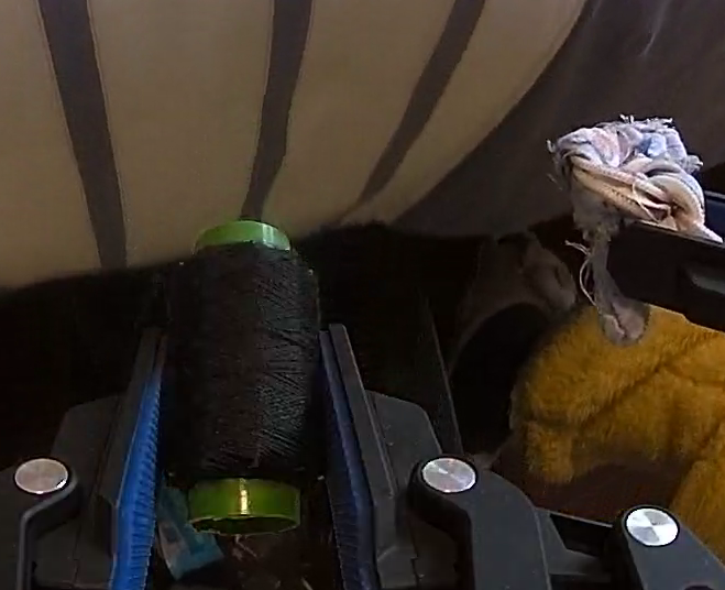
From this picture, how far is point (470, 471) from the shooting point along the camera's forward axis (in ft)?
0.274

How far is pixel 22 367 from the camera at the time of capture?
0.477 meters

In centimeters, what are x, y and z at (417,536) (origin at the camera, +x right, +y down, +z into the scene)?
(0.7, 2.9, 7.8)

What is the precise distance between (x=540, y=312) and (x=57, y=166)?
464mm

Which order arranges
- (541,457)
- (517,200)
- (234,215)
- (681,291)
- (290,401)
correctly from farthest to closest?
(541,457), (517,200), (234,215), (681,291), (290,401)

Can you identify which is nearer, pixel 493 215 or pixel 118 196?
pixel 118 196

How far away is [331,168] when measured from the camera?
0.757 feet

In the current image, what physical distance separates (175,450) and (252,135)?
0.364ft

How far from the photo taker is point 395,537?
0.078 m

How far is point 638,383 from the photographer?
40.8 centimetres

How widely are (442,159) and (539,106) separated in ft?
0.144

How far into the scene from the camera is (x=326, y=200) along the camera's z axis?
25.8cm

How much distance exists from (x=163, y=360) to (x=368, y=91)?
0.114 metres

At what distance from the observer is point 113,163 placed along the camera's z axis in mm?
168

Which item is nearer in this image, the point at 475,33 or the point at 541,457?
the point at 475,33

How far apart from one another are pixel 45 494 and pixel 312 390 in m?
0.047

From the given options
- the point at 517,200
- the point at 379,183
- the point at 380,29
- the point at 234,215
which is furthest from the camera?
the point at 517,200

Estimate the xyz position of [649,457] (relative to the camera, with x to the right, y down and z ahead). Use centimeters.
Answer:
(19.2, 11.2, 41.5)

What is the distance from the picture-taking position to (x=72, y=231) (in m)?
0.190

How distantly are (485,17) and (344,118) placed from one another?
0.172 ft

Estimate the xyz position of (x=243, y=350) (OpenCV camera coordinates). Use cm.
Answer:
(-1.8, 0.9, 10.5)

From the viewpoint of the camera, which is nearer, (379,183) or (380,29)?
(380,29)

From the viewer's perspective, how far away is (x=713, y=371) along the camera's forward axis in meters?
0.366
